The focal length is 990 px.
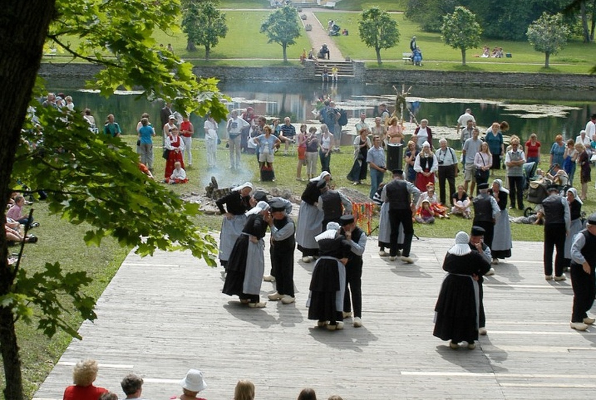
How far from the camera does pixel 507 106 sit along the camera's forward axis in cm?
5025

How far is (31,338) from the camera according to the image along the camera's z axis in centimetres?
1235

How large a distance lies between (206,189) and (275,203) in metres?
7.49

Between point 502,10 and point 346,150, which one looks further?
point 502,10

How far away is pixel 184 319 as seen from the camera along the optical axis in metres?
13.6

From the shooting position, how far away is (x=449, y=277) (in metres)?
12.5

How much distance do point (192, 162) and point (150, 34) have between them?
1662 cm

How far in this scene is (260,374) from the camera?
463 inches

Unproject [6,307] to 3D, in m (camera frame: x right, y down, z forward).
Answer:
(-2.08, 0.77, 7.05)

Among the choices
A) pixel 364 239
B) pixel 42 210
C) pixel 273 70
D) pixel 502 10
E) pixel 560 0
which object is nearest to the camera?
pixel 364 239

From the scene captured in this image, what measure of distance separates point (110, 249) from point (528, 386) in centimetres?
809

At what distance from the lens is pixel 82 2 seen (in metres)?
9.16

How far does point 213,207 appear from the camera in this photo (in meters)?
20.2

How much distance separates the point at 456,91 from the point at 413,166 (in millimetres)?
37522

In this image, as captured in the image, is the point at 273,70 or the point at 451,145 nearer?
the point at 451,145

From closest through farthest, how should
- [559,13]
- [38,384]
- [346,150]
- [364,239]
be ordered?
1. [559,13]
2. [38,384]
3. [364,239]
4. [346,150]

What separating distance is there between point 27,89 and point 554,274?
11.4 m

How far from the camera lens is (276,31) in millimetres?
64062

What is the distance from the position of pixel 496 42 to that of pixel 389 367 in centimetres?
6608

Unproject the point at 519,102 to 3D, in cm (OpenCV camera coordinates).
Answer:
(1187, -526, 5306)

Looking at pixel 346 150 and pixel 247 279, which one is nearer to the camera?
pixel 247 279

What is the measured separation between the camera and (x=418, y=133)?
2469 centimetres

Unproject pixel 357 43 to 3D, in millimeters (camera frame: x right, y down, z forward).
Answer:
(4250, -11241, 71188)
